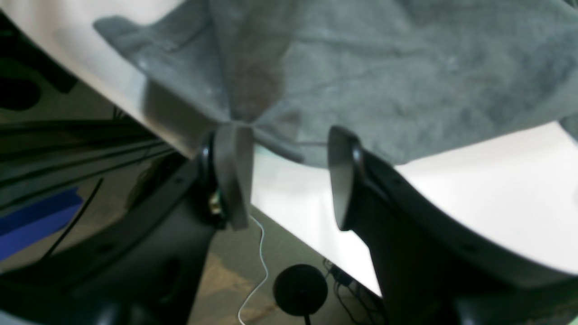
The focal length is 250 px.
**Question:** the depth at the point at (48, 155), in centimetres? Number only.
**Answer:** 22.7

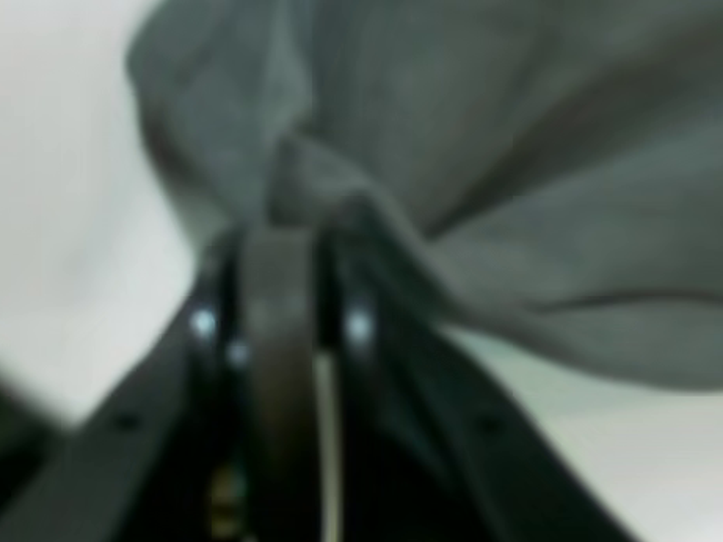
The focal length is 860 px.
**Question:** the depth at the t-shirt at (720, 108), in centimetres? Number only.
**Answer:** 16.4

